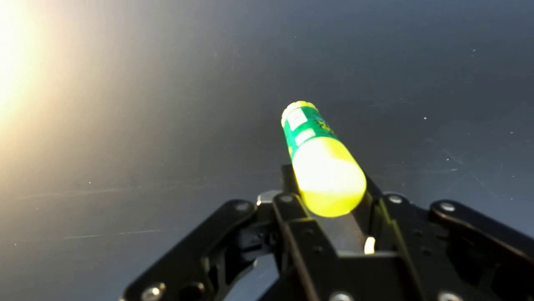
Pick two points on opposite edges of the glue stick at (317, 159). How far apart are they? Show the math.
Real size ≈ 2.9 cm
Edge pixels: (295, 175), (342, 143)
Size in pixels = √((342 − 295)² + (175 − 143)²) = 57 px
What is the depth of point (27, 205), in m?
0.344
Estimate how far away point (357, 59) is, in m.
0.294
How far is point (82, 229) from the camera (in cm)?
35.9
